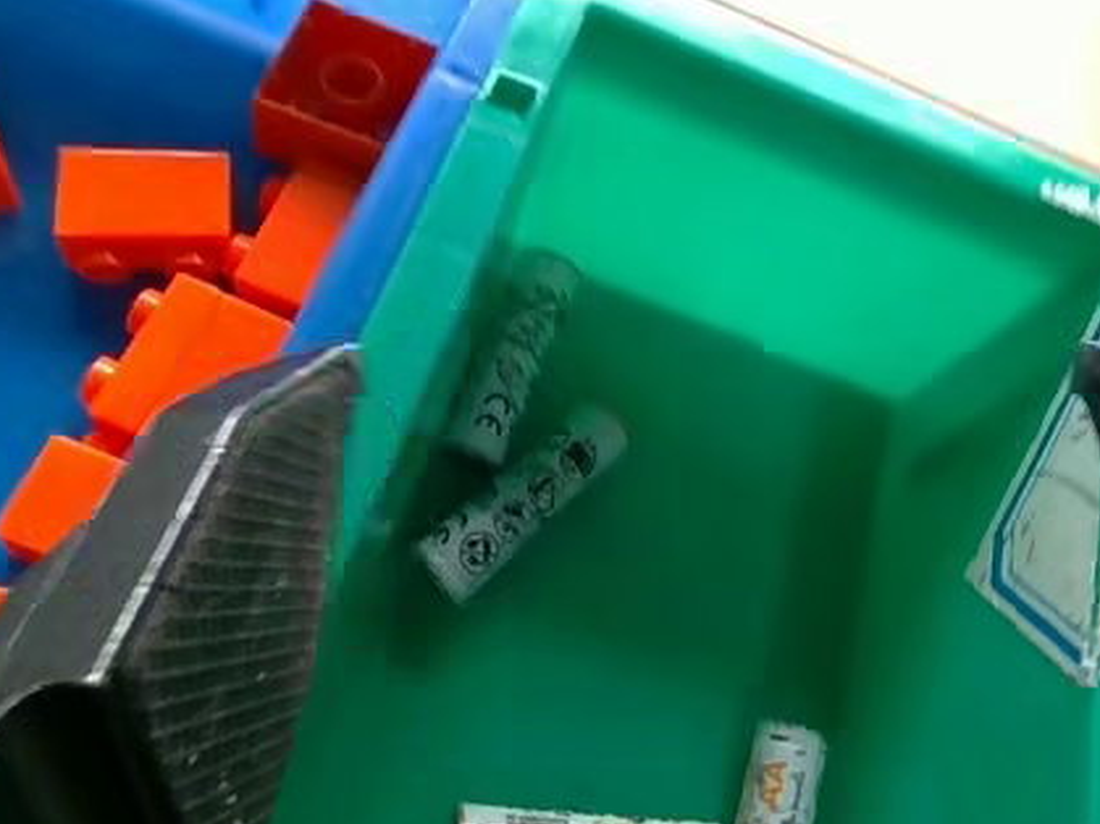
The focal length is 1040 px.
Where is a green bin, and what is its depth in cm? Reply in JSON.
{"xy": [838, 303], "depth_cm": 20.7}
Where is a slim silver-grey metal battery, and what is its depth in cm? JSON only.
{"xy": [786, 762], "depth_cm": 18.7}
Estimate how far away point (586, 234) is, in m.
0.212
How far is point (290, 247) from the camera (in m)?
0.192
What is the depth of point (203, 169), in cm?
19.7
